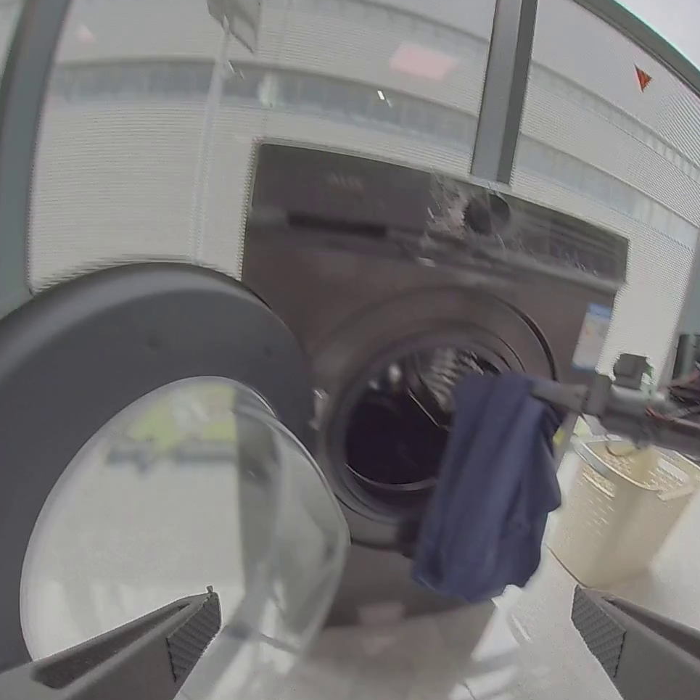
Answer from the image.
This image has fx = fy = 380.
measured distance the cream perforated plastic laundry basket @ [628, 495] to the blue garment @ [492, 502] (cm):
56
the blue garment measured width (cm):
17
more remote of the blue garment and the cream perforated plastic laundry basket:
cream perforated plastic laundry basket
